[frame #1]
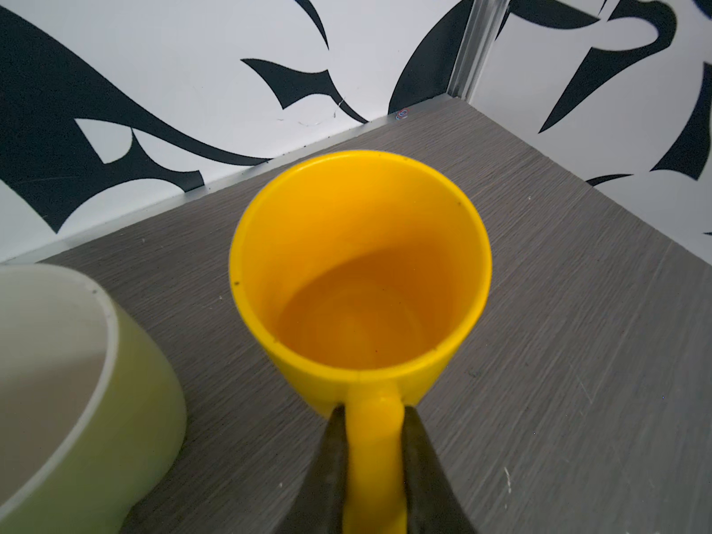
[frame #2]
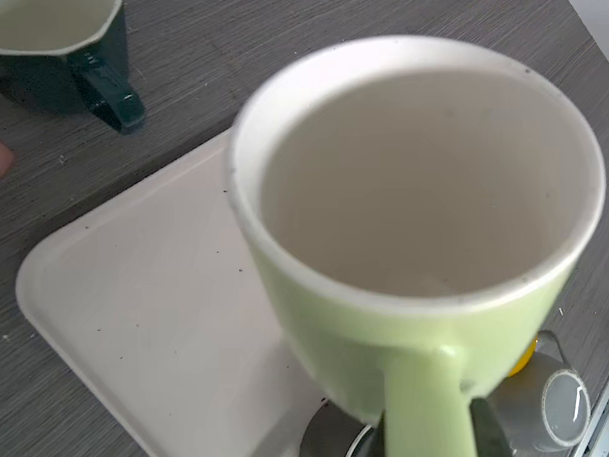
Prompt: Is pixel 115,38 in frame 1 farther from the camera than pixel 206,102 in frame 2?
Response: No

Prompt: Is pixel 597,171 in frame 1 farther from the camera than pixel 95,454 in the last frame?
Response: Yes

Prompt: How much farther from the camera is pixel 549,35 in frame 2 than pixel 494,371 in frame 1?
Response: 290 mm

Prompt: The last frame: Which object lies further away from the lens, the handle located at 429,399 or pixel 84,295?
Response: Pixel 84,295

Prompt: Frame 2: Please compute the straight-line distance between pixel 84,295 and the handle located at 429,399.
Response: About 320 mm

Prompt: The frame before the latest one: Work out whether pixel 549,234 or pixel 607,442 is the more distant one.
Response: Pixel 549,234

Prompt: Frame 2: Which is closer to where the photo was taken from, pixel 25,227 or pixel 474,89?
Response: Pixel 474,89

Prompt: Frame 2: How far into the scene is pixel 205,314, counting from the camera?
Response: About 363 mm

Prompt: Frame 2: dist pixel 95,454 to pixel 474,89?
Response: About 333 mm

